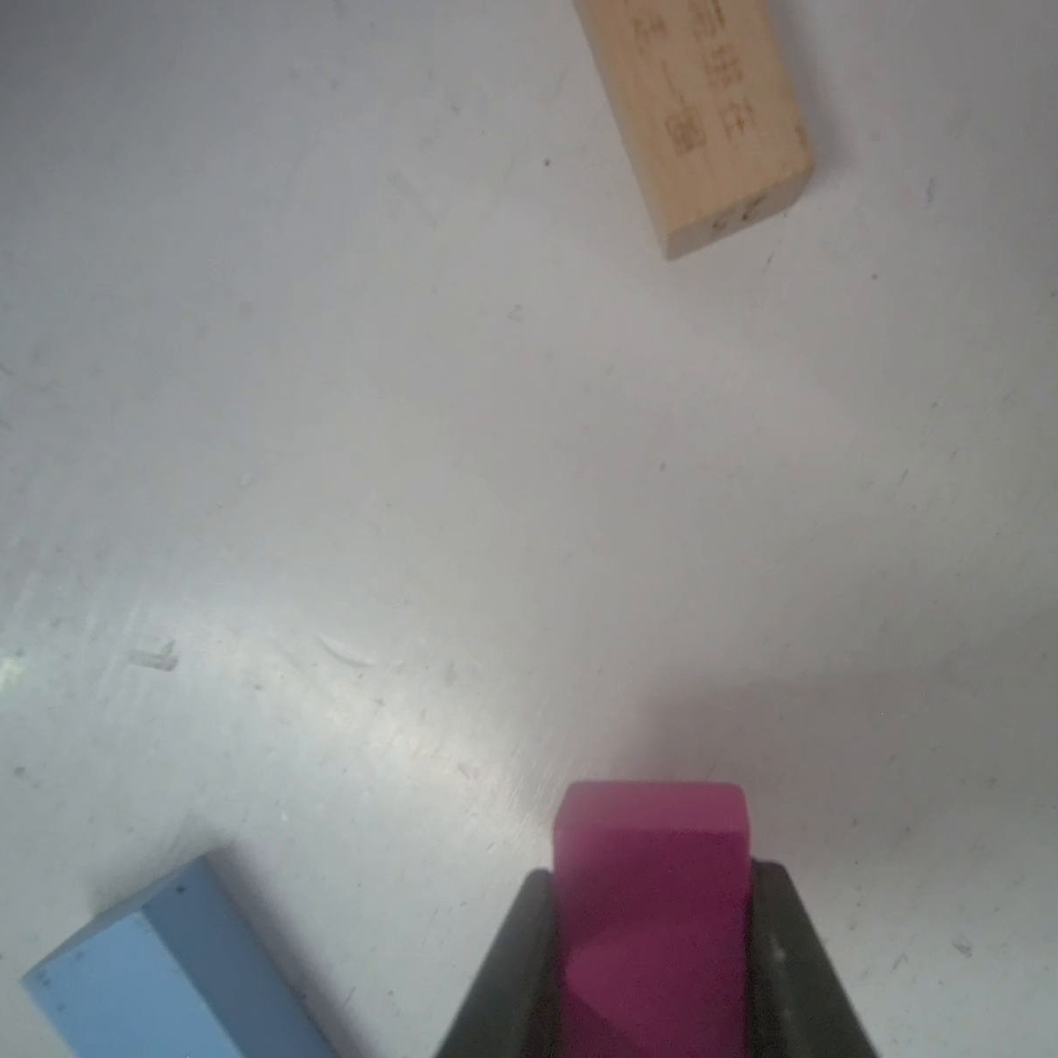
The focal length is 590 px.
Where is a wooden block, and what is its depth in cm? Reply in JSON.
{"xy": [696, 78], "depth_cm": 8.3}
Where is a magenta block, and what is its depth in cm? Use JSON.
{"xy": [649, 843], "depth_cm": 7.9}
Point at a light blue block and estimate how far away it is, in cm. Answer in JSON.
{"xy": [160, 982], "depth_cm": 10.1}
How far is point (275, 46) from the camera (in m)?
0.10
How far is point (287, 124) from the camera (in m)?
0.10
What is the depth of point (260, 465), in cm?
10.4
